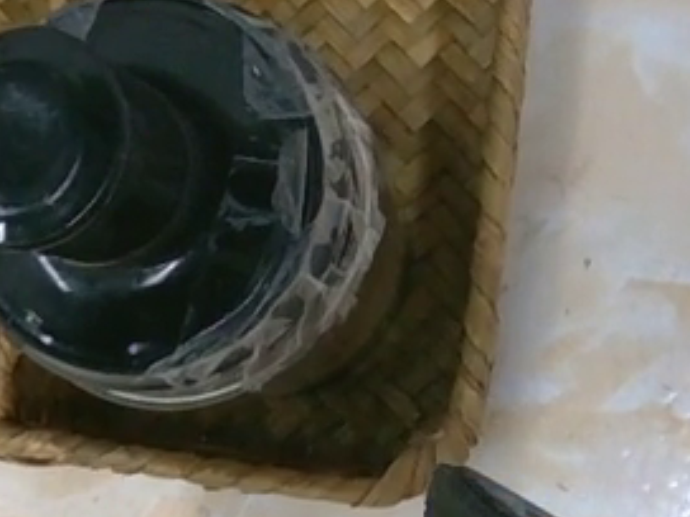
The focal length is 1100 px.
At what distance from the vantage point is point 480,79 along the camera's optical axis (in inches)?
10.10

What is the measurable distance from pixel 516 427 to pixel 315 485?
73 mm

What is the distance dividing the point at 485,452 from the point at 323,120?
0.400 feet

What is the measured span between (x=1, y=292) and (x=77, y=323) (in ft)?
0.043

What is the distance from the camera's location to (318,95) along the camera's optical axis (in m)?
0.150

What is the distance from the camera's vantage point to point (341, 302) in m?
0.169

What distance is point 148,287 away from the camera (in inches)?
5.68

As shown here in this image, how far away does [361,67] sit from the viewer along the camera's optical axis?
0.260 meters

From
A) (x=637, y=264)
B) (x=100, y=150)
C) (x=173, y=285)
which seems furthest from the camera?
(x=637, y=264)

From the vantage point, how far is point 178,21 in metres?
0.150

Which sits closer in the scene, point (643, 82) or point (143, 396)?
point (143, 396)

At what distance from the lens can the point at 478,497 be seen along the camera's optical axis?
0.435 feet

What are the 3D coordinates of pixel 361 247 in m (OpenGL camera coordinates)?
(0.002, 0.002, -0.168)

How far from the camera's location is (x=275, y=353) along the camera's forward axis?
6.26 inches

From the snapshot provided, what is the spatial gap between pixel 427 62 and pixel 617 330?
0.073m

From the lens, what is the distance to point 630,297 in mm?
250

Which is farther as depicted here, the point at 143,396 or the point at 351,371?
the point at 351,371

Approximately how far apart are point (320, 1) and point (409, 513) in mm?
119

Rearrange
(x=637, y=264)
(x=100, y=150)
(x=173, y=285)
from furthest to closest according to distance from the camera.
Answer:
(x=637, y=264), (x=173, y=285), (x=100, y=150)

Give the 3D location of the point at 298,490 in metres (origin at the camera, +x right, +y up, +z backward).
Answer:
(-0.008, -0.040, -0.189)

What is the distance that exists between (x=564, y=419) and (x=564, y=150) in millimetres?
59

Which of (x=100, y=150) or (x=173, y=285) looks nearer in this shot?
(x=100, y=150)

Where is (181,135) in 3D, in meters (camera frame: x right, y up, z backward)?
(-0.021, 0.015, -0.137)
